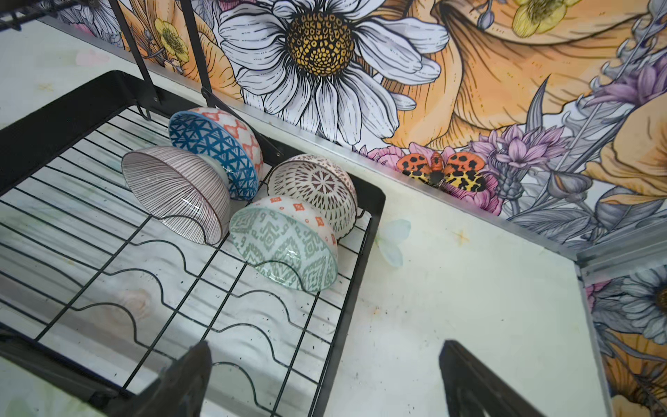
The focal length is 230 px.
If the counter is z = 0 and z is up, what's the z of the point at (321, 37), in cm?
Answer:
Its height is 13.7 cm.
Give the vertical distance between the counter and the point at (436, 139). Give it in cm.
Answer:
It's 7.0 cm up.
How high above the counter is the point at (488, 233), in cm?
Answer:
It's 0.0 cm up.
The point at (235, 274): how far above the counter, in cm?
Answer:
Its height is 1.6 cm.
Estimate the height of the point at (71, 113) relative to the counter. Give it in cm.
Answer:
Its height is 5.1 cm.
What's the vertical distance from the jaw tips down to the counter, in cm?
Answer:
I'd estimate 18.7 cm.
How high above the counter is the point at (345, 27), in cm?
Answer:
Its height is 15.8 cm.
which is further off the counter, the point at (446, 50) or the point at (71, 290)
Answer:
The point at (446, 50) is higher.
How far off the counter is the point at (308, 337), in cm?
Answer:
It's 1.6 cm up.
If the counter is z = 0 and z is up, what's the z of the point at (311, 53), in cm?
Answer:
Its height is 11.3 cm.
